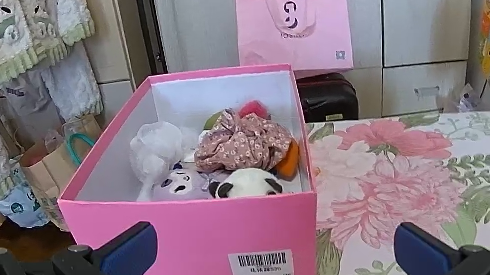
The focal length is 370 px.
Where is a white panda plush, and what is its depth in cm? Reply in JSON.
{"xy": [249, 183], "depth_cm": 33.3}
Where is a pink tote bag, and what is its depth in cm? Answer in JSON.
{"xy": [295, 26], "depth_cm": 101.4}
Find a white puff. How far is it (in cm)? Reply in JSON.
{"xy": [155, 145], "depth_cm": 39.7}
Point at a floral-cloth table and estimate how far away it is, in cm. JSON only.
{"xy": [441, 180], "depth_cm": 42.5}
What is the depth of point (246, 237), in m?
0.272
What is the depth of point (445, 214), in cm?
37.2
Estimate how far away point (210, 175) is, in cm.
41.8
